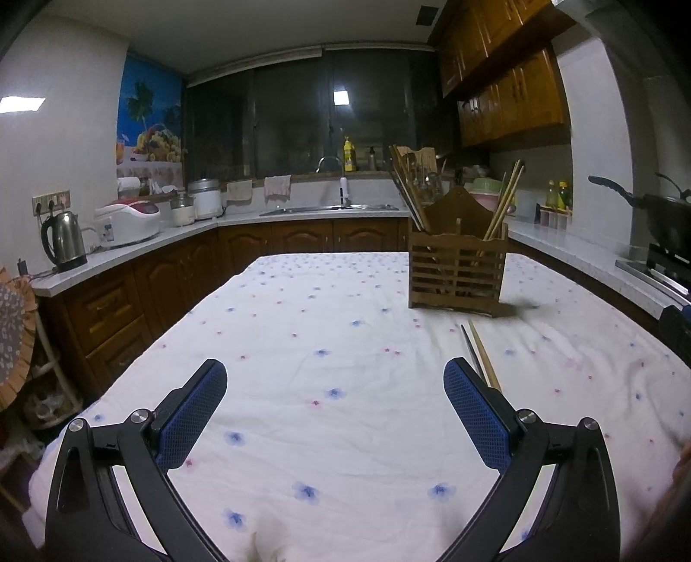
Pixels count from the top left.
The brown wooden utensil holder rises 10.3 centimeters from the work surface.
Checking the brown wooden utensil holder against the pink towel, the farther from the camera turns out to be the pink towel.
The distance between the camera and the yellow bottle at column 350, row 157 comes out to 173.9 centimeters.
